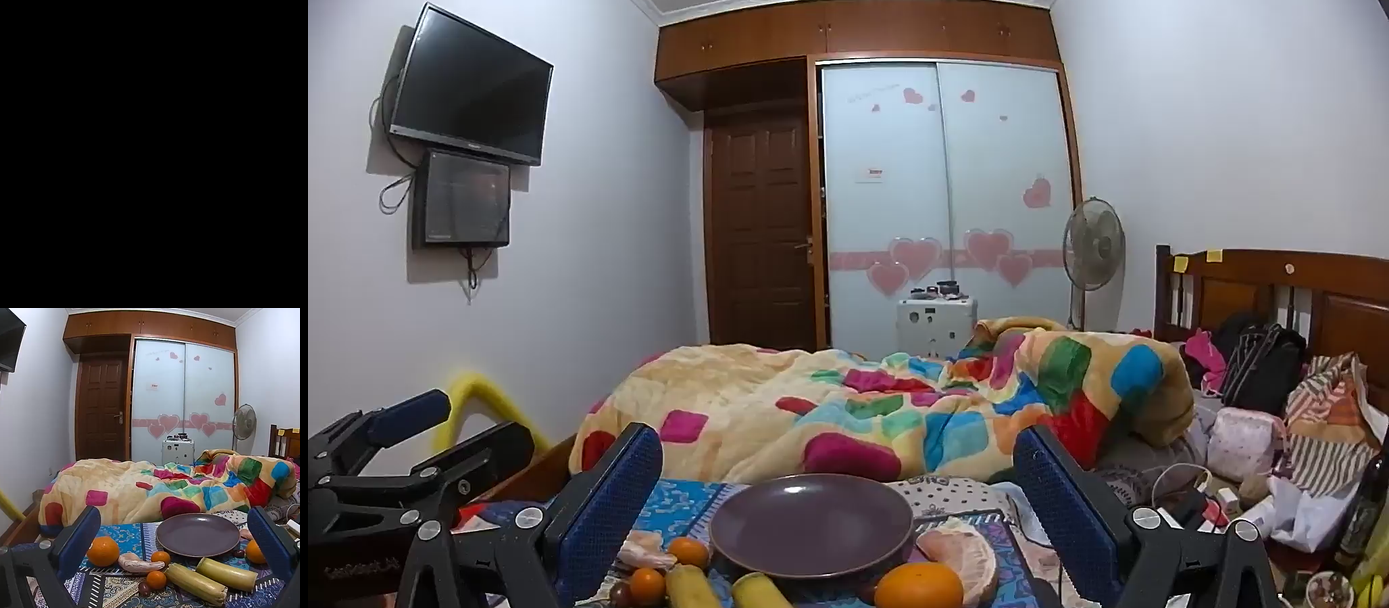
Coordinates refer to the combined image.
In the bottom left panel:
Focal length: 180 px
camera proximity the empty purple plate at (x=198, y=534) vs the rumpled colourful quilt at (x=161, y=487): the empty purple plate
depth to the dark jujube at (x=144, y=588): 225 mm
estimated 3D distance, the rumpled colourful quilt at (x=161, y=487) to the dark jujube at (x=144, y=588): 522 mm
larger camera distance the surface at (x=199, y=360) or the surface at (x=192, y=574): the surface at (x=199, y=360)
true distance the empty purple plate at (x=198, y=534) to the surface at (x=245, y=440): 2053 mm
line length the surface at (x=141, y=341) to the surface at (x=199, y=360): 852 mm
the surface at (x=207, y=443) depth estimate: 2318 mm
